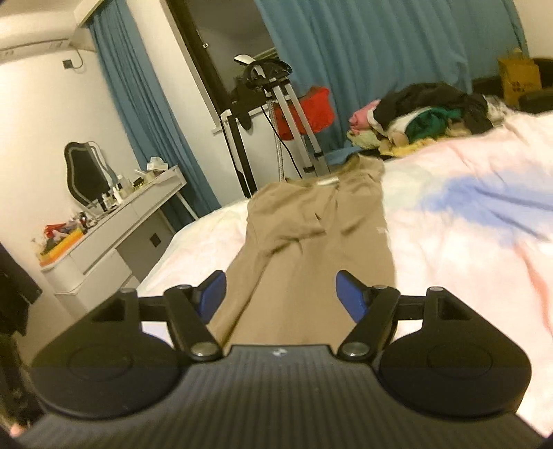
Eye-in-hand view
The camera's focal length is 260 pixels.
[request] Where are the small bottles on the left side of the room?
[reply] The small bottles are on top of the white dresser.
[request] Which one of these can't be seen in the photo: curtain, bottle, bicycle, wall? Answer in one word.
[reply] Bicycle
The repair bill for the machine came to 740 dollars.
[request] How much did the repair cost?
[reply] 740 dollars
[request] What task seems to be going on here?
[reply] A gripper seems to be getting ready to fold or pick up a brown piece of cloth laid out on a bed.
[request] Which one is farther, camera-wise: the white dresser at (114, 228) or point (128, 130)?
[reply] Point (128, 130), I'd say.
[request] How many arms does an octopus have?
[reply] Eight arms
